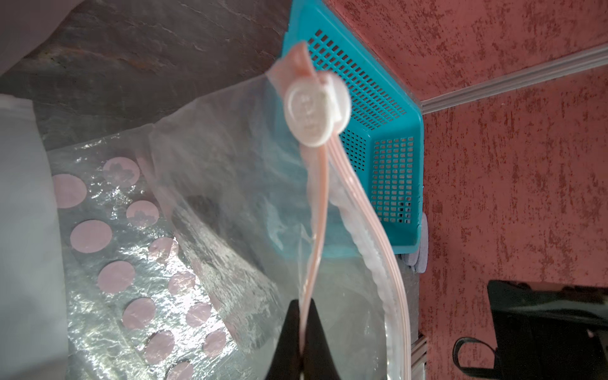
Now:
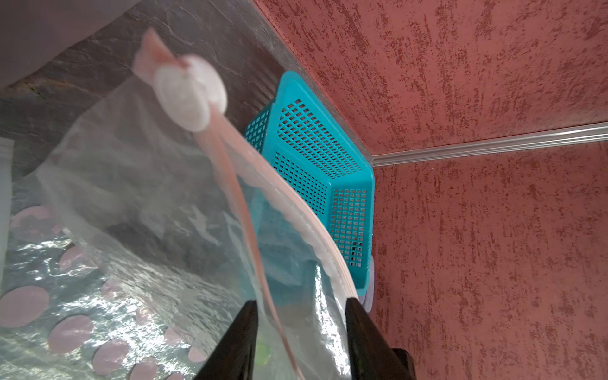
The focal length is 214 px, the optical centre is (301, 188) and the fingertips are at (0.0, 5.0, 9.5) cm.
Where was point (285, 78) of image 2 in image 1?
[298, 1]
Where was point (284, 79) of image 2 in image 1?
[297, 2]
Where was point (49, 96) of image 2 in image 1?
[69, 64]
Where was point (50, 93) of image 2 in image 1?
[69, 61]
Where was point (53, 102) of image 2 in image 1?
[73, 70]
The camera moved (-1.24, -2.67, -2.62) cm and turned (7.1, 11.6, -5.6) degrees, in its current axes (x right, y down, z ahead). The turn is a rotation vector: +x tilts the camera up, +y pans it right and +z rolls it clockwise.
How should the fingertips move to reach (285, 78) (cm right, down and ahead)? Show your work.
In image 1: (298, 1)
Lens distortion: small
With the camera's turn undone = (298, 1) rotated by (-7.1, -11.6, 5.6) degrees = (272, 40)
Disparity in y = 40 - 78 = -38 px
Pixels from centre = 40 - 188 = -148 px
Depth = (focal length · move down - pixels from centre · move ahead) / disparity = (214 · (-2.67) - (-148) · (-2.62)) / (-38) = (-571.38 - 387.76) / (-38) = -959.14 / (-38) = 25.2 cm
Right of the camera ≈ -1.9 cm
Down from the camera ≈ -12.1 cm
Offset = (right, down, depth) - fingertips = (-1.9, -12.1, 25.2) - (0.0, 5.0, 9.5) = (-1.9, -17.1, 15.7) cm
Between the fingers? no
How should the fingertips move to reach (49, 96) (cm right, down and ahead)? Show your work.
In image 1: (69, 64)
Lens distortion: small
With the camera's turn undone = (69, 64) rotated by (-7.1, -11.6, 5.6) degrees = (-9, 40)
Disparity in x = -9 - 49 = -58 px
Pixels from centre = -9 - 301 = -310 px
Depth = (focal length · move right - pixels from centre · move ahead) / disparity = (214 · (-1.24) - (-310) · (-2.62)) / (-58) = (-265.36 - 812.2) / (-58) = -1077.56 / (-58) = 18.6 cm
Right of the camera ≈ -22.0 cm
Down from the camera ≈ -7.6 cm
Offset = (right, down, depth) - fingertips = (-22.0, -7.6, 18.6) - (0.0, 5.0, 9.5) = (-22.0, -12.6, 9.1) cm
Between the fingers? no
